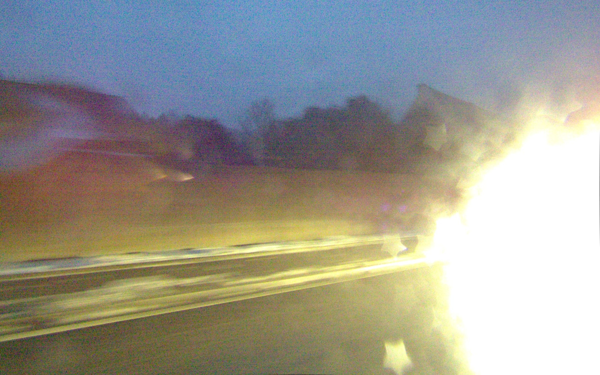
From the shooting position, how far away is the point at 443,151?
54.3 feet

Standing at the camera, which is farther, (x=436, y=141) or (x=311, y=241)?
(x=436, y=141)

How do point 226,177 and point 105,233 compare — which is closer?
point 105,233

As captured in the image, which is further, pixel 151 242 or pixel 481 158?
pixel 481 158

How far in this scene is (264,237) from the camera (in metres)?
7.15

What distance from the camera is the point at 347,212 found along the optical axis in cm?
834

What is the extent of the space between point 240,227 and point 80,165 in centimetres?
317

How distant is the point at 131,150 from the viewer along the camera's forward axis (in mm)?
5910

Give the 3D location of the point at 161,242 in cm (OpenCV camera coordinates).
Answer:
(-277, 99, 603)

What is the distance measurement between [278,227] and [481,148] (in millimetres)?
22035

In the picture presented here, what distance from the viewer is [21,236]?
5.02 meters

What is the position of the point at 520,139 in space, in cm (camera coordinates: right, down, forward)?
(2044, -453, 2877)

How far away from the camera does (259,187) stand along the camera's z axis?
23.1ft

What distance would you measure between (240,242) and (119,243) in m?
2.33

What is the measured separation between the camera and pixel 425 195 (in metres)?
10.3

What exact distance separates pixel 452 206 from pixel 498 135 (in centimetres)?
1857

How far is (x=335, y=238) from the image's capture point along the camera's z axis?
306 inches

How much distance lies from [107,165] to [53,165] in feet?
2.52

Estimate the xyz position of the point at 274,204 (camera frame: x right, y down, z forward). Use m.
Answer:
(-0.66, 0.33, 7.24)

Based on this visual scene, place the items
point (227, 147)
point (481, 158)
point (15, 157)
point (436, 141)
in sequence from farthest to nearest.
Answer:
point (481, 158)
point (227, 147)
point (436, 141)
point (15, 157)

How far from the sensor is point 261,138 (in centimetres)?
2067

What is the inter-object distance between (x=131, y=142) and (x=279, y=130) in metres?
14.9

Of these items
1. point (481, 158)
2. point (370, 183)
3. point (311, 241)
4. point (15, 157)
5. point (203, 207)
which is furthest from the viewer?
point (481, 158)
